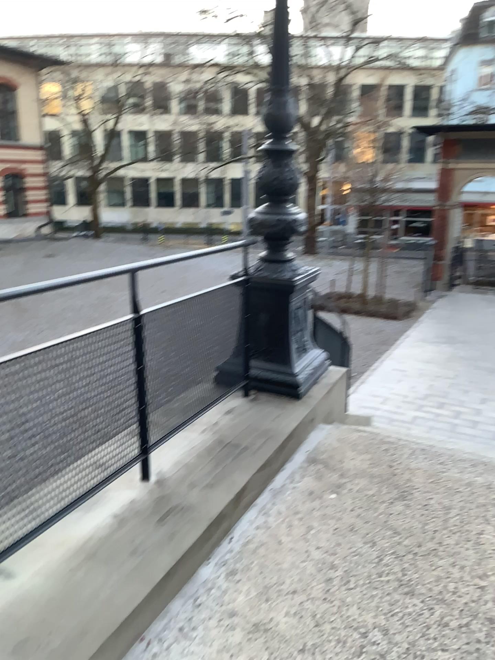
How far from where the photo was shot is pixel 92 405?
7.21 feet

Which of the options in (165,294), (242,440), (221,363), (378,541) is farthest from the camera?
(221,363)

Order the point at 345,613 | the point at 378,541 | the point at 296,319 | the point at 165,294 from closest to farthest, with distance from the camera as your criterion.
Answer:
the point at 345,613 < the point at 378,541 < the point at 165,294 < the point at 296,319

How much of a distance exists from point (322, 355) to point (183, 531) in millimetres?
2095

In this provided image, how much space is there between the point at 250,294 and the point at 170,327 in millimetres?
977

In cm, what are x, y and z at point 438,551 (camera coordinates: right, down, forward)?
(81, 97, 231)

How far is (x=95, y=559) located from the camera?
205cm

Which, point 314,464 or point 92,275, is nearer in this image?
point 92,275

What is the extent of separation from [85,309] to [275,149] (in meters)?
1.77

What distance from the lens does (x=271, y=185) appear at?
3398mm

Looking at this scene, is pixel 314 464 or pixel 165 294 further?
pixel 314 464

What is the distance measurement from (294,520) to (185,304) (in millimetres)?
1168

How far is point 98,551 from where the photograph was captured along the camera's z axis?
6.84 feet

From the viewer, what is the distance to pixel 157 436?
268 cm

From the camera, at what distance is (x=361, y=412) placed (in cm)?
407

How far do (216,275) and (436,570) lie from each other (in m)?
1.77

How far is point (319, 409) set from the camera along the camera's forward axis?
374 centimetres

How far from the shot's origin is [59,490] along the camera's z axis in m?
2.08

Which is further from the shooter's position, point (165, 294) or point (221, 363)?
point (221, 363)

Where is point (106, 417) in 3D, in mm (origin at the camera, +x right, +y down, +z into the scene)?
(-588, 397, 2281)

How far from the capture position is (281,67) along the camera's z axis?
331 cm

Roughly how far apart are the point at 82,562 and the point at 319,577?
3.01 ft

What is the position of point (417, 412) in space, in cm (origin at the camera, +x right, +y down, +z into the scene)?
(128, 67, 409)
